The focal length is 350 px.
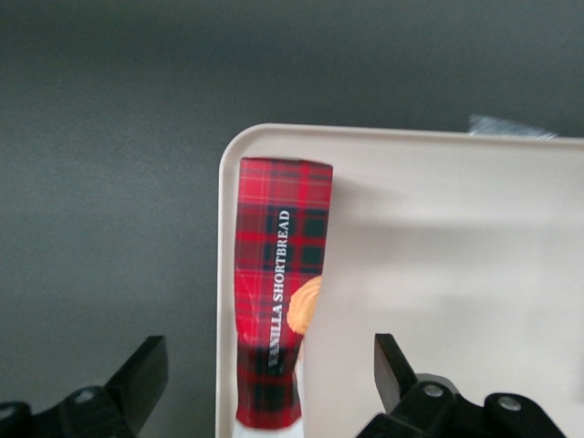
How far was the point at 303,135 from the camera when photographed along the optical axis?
25.0 cm

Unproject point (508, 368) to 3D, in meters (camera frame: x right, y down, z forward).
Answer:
(0.168, 0.114, 0.276)

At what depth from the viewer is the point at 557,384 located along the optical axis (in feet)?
0.919

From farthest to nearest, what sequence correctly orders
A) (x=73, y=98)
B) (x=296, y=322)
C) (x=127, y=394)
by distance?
(x=73, y=98) → (x=296, y=322) → (x=127, y=394)

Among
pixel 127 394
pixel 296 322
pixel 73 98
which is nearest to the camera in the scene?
pixel 127 394

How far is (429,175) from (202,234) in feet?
0.563

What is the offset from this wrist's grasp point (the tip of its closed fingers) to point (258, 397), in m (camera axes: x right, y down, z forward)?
(-0.004, 0.024, -0.008)

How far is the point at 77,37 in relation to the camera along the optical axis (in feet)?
0.788

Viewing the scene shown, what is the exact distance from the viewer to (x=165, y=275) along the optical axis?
10.15 inches

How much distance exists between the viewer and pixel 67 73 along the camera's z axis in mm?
242

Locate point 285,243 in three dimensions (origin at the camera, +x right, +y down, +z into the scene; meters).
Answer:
(-0.004, 0.008, 0.152)

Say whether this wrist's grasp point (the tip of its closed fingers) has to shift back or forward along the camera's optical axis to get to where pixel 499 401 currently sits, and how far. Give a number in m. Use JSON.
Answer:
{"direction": "back", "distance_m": 0.067}

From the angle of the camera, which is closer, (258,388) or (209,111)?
(258,388)

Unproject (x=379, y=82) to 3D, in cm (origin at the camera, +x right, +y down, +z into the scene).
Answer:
(6.1, -10.2, 25.3)

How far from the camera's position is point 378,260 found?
263 mm

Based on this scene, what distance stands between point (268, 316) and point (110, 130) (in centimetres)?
18.4

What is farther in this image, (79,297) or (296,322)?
(79,297)

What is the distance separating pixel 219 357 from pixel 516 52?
0.310m

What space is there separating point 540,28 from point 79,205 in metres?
0.356

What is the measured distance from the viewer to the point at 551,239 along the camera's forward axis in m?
0.269

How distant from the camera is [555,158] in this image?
26.3 centimetres

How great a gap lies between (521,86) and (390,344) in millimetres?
234

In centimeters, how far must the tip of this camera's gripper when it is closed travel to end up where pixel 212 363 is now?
12.6

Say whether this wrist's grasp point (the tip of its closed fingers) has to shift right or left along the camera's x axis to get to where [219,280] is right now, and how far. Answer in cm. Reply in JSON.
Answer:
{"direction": "left", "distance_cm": 4.2}

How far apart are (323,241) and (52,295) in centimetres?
21.7

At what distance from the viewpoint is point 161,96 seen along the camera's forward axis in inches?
9.71
